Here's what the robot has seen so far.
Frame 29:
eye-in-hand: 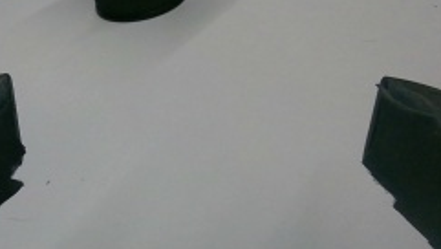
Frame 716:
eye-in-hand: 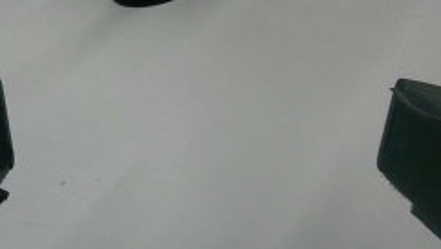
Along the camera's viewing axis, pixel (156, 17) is 28 centimetres out.
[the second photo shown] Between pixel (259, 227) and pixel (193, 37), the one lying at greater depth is pixel (193, 37).
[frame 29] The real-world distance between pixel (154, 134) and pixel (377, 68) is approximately 13 centimetres.
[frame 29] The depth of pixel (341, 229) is 16 centimetres.
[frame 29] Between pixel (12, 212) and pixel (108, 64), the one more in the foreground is pixel (12, 212).
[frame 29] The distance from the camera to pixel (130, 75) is 26 centimetres.
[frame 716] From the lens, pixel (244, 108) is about 20 centimetres away.
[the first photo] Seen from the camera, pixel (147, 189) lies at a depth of 18 centimetres.
